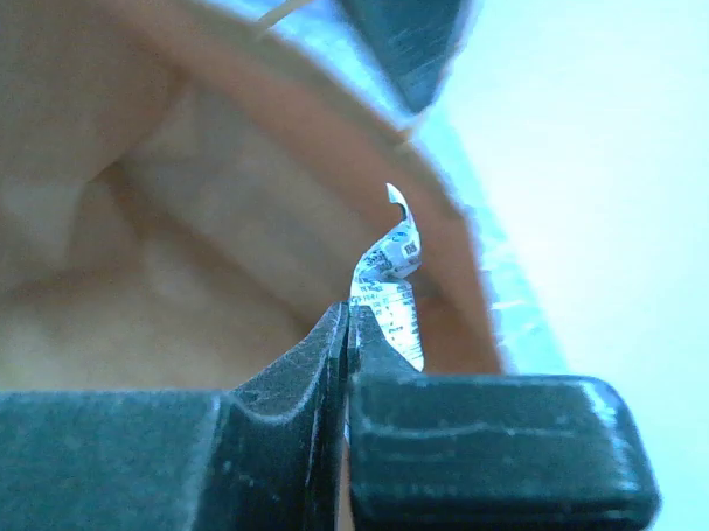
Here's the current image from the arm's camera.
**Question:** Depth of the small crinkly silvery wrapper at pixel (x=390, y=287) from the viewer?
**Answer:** 0.150m.

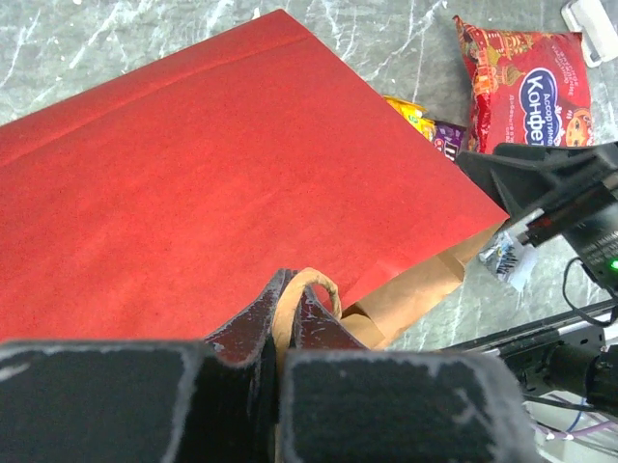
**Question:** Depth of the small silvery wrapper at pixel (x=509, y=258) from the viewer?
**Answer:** 0.491m.

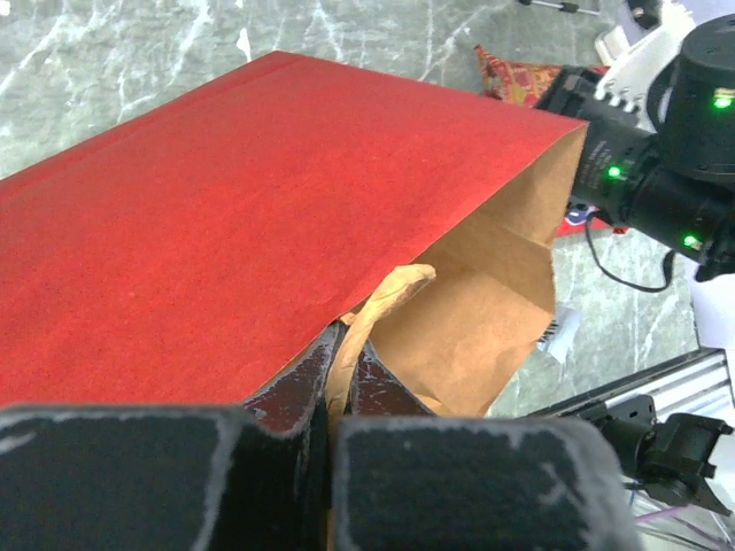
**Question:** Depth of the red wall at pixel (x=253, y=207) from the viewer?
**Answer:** 0.190m.

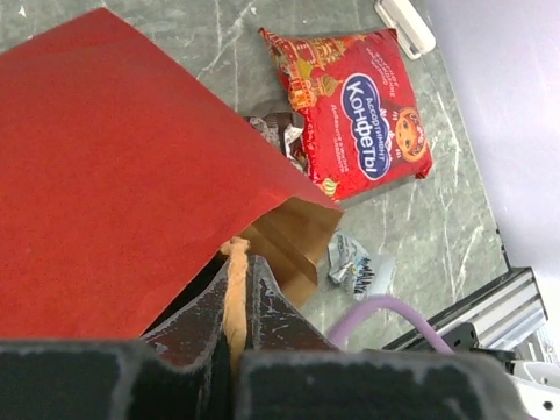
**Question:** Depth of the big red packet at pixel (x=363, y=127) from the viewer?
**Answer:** 0.538m.

